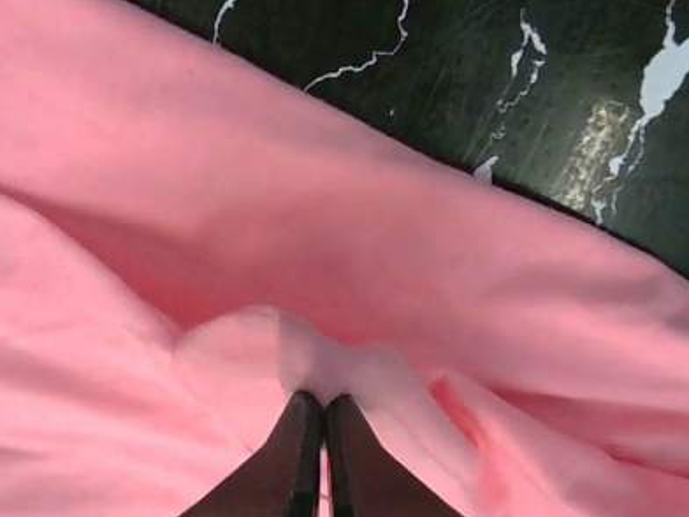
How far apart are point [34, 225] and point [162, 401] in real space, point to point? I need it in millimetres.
roughly 62 millimetres
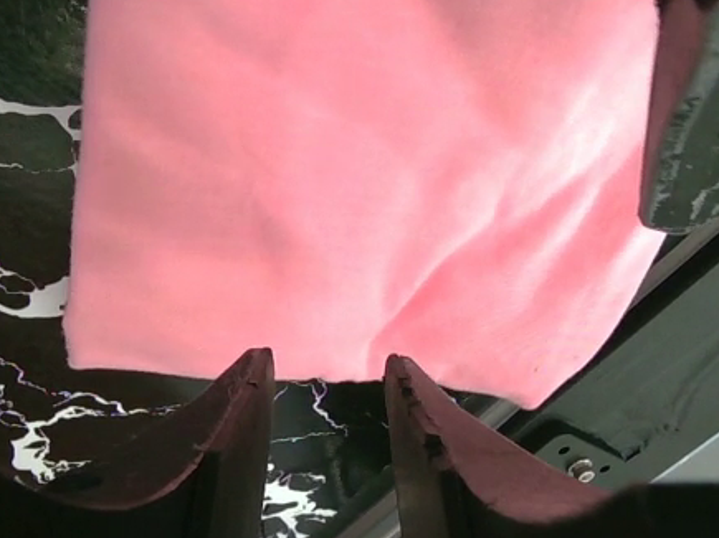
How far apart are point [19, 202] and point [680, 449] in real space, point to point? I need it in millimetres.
roughly 353 millimetres
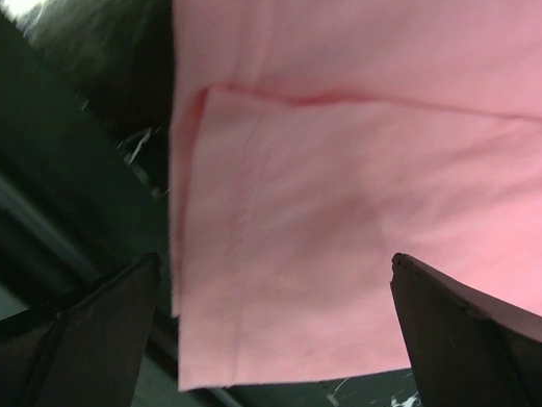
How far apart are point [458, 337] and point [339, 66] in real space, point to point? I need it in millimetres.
roughly 93 millimetres
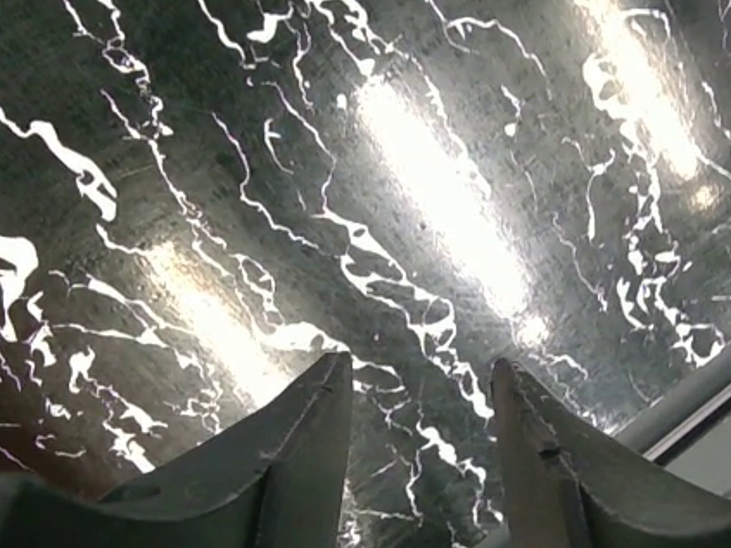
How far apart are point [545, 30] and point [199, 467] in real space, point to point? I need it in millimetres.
roughly 322 millimetres
